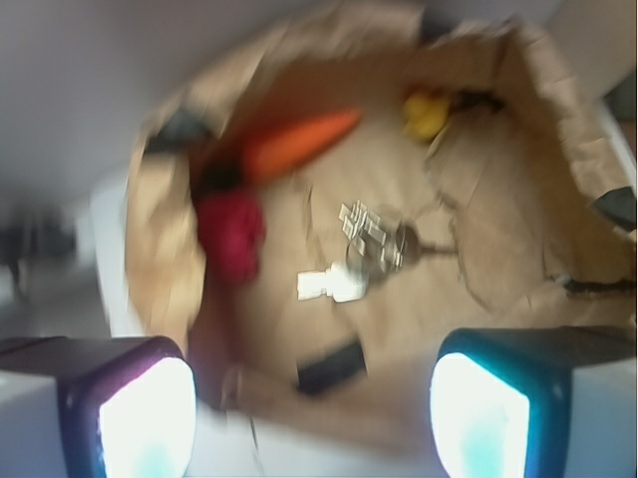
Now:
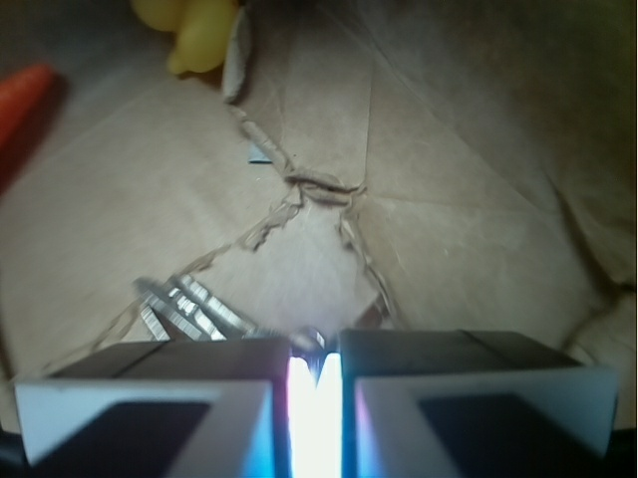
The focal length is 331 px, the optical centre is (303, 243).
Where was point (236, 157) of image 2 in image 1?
[420, 177]
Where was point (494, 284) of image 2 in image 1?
[503, 262]
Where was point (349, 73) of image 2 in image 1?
[479, 156]
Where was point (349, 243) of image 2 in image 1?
[453, 226]
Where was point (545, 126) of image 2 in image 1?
[549, 209]
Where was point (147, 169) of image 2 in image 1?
[383, 169]
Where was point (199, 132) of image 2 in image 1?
[408, 161]
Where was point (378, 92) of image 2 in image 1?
[488, 169]
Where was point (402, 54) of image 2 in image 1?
[504, 156]
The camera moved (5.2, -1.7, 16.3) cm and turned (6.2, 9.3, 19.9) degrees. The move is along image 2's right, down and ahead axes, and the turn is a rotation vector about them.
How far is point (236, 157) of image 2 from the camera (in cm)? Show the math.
Match in image 1: (420, 177)
Lens distortion: small
Corrected for the turn = (420, 177) rotated by (-6.2, -9.3, -19.9) degrees = (340, 190)
Disparity in x = 340 - 236 = 104 px
Pixels from centre = 340 - 303 = 37 px
Depth = (focal length · move right - pixels from centre · move ahead) / disparity = (331 · 5.2 - 37 · 16.3) / 104 = (1721.2 - 603.1) / 104 = 1118.1 / 104 = 10.8 cm
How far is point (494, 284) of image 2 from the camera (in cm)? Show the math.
Match in image 1: (503, 262)
Lens distortion: small
Corrected for the turn = (503, 262) rotated by (-6.2, -9.3, -19.9) degrees = (438, 239)
Disparity in x = 438 - 494 = -56 px
Pixels from centre = 438 - 303 = 135 px
Depth = (focal length · move right - pixels from centre · move ahead) / disparity = (331 · 5.2 - 135 · 16.3) / (-56) = (1721.2 - 2200.5) / (-56) = -479.3 / (-56) = 8.6 cm
